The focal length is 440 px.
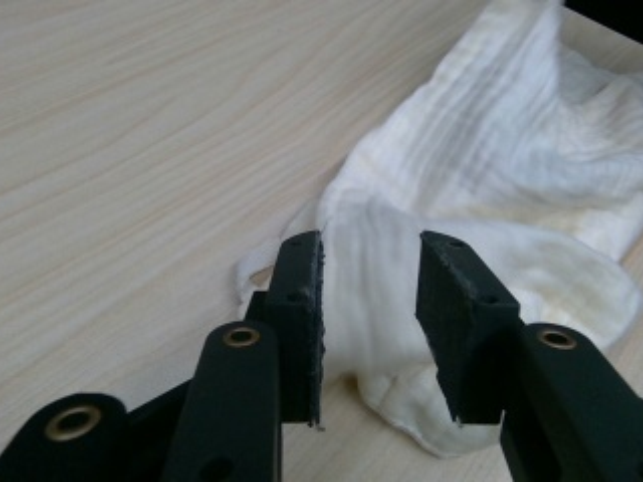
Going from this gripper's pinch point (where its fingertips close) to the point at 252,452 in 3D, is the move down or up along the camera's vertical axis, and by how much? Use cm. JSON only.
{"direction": "down", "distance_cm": 1.6}

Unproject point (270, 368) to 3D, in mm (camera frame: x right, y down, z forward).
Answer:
(-7, 18, 63)

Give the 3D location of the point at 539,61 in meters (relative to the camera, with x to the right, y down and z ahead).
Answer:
(0.097, -0.080, 0.190)

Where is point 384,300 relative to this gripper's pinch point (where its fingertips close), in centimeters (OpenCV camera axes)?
(0.6, 1.0, 1.4)

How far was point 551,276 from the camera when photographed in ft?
0.54

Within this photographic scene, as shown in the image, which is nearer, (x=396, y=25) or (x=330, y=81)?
(x=330, y=81)

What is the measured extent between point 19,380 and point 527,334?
0.531 feet

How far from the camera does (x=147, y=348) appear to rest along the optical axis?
0.16 meters

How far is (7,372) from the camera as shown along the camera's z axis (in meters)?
0.15

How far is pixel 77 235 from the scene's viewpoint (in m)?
0.18

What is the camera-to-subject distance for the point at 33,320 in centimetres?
16.2

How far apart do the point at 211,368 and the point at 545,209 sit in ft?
0.57

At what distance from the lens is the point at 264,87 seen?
249mm

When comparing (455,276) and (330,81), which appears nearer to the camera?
(455,276)

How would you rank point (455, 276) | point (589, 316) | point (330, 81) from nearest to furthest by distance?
point (455, 276) < point (589, 316) < point (330, 81)

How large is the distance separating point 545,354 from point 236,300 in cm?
12.8

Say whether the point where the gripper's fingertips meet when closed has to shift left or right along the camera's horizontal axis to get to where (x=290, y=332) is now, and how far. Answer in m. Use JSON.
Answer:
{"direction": "left", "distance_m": 0.018}

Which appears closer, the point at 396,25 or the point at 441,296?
the point at 441,296

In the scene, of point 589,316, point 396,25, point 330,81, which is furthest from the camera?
point 396,25

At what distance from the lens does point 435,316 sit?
88mm

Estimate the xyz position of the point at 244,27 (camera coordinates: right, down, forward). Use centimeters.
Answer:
(-5.0, -13.8, 28.1)

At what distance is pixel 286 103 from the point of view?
0.24 metres

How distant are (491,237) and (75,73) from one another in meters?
0.23

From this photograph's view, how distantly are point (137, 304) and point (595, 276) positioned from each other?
0.575 feet

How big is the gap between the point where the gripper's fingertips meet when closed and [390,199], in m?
0.08

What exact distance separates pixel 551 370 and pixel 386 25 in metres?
0.29

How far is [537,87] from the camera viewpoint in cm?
18.7
